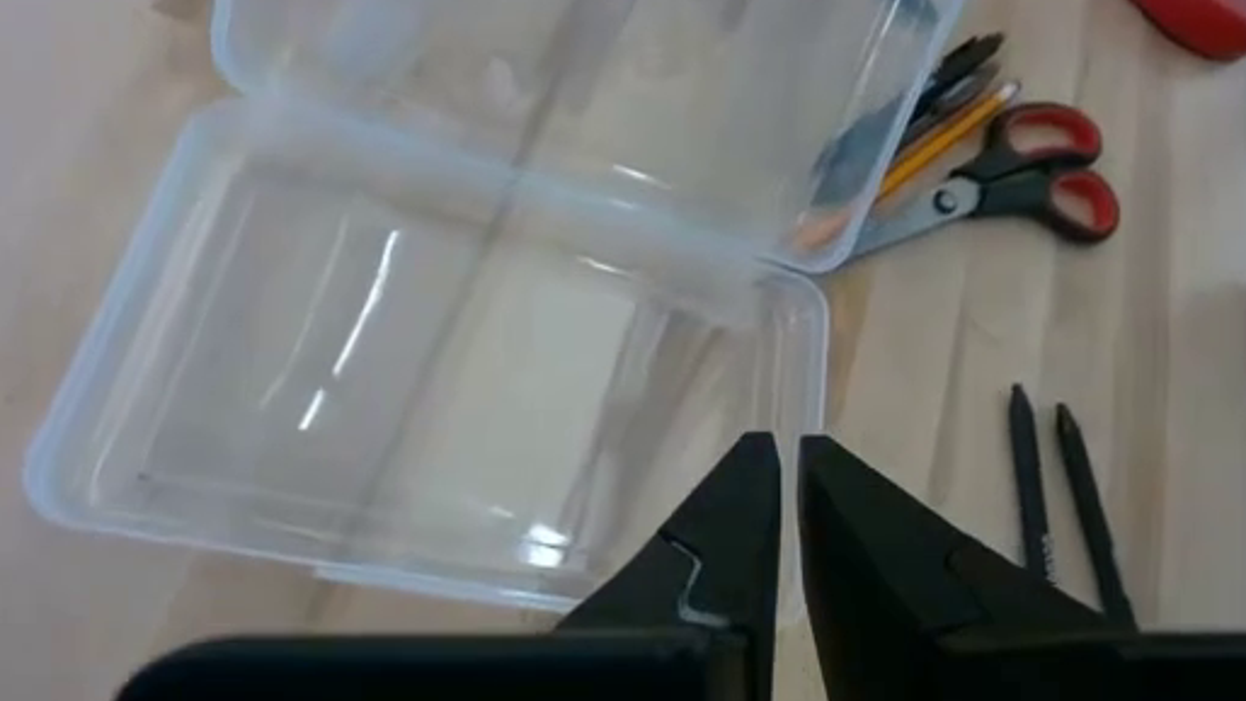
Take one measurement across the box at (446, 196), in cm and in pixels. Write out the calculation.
Actual span ~ 22.1 cm
Endpoints: (202, 112), (826, 327)
Span in pixels = sqrt((826 - 202)**2 + (327 - 112)**2) = 660 px
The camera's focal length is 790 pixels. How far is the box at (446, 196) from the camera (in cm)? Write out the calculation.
Depth = focal length * actual span / span in pixels = 790 * 22.1 / 660 = 26.5 cm
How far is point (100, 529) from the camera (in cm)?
20.0
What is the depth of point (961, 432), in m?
0.319
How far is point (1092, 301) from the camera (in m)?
0.371
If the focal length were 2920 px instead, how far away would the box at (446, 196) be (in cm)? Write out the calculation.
Depth = focal length * actual span / span in pixels = 2920 * 22.1 / 660 = 97.8 cm
